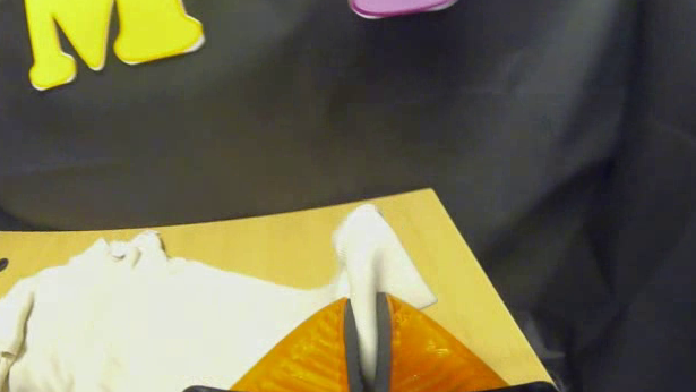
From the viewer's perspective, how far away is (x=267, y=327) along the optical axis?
0.47 m

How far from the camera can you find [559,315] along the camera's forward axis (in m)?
0.83

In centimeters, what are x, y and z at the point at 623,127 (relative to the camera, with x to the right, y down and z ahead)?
(54.4, -12.9, 56.3)

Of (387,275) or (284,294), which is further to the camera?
(284,294)

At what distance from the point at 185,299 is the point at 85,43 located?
1.689 ft

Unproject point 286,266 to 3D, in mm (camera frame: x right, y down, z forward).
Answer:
(-101, 135, 593)

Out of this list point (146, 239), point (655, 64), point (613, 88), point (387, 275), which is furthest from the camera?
point (146, 239)

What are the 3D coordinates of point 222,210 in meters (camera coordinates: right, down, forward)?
(-0.252, 0.038, 0.707)

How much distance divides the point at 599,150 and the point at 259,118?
65.3 centimetres

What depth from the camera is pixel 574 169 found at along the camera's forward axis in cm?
63.4

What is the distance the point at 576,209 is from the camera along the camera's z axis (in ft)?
2.34

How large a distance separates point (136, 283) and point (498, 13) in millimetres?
808

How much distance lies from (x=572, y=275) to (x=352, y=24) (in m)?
0.82

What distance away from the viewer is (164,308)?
0.51 metres

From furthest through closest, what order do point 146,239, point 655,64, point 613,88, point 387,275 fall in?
1. point 146,239
2. point 613,88
3. point 655,64
4. point 387,275

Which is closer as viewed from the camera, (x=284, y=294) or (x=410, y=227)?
(x=284, y=294)

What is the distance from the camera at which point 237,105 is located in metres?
0.57

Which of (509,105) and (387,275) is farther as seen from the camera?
(509,105)

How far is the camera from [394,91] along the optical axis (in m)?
0.57

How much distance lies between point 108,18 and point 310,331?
2.046ft

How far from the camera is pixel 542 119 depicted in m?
0.60

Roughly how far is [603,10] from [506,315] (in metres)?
0.60

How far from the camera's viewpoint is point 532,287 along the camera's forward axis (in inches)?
35.65
